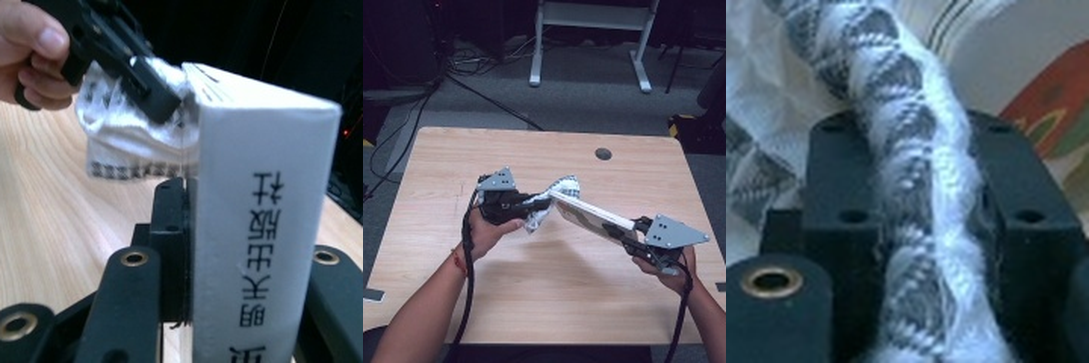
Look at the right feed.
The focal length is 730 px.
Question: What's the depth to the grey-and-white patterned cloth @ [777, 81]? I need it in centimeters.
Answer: 11.9 centimeters

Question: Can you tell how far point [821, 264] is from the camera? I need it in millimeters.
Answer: 83 millimeters

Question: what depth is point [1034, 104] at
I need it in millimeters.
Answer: 151 millimeters

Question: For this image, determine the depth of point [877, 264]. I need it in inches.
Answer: 3.4 inches

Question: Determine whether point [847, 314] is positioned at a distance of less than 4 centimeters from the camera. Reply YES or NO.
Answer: NO

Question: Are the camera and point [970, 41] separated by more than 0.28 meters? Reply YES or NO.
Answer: NO

